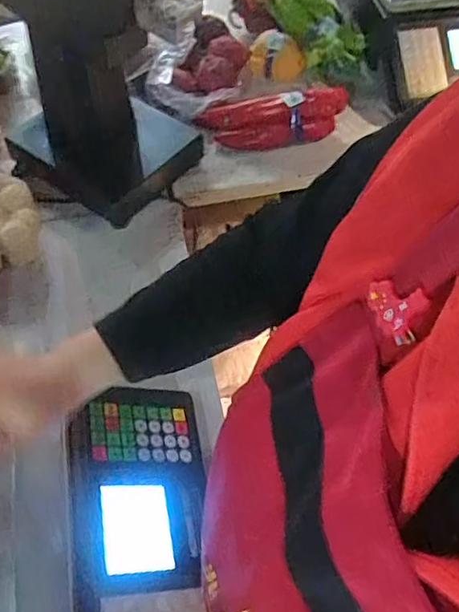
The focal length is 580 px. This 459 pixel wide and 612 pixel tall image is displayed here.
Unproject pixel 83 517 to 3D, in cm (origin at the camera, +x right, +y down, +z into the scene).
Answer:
(-13.8, 20.1, 54.2)

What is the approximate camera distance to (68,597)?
1.606 ft

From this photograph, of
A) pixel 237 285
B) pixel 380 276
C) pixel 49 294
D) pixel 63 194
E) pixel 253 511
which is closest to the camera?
pixel 380 276

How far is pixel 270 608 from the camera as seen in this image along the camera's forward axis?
1.005 ft

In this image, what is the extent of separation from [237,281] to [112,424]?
23.9 cm

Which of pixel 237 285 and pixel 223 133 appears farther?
pixel 223 133

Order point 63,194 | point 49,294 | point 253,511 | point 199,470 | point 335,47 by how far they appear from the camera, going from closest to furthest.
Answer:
point 253,511 < point 199,470 < point 49,294 < point 63,194 < point 335,47

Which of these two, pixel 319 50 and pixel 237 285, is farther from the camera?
pixel 319 50

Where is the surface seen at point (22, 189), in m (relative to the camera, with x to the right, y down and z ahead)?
(-0.307, -0.173, 0.845)

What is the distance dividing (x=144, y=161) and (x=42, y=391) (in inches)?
23.93

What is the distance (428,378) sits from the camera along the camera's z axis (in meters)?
0.225

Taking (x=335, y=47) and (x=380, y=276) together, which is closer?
(x=380, y=276)

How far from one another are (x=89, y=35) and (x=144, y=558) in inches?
25.22

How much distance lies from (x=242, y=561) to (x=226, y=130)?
782mm

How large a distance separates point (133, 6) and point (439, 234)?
0.537 metres

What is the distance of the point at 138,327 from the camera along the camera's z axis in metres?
0.483

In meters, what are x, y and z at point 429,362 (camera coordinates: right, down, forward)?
(0.078, 0.022, 0.227)

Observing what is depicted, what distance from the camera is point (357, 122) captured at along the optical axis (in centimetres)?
100.9

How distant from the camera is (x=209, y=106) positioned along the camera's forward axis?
0.987m

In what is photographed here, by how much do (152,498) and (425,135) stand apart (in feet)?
1.503

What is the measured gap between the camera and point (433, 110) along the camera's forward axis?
27.8 cm

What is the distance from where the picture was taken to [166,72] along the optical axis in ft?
3.217

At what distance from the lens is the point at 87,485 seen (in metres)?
0.564
